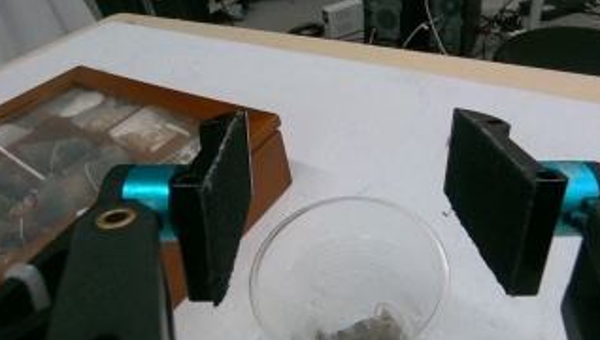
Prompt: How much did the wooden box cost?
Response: I can't tell its price from the photo.

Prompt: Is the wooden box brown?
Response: Yes, it is.

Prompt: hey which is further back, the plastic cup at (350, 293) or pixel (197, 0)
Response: pixel (197, 0)

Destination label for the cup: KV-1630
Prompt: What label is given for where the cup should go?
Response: The cup should go to KV-1630.

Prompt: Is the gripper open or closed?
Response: The gripper is open.

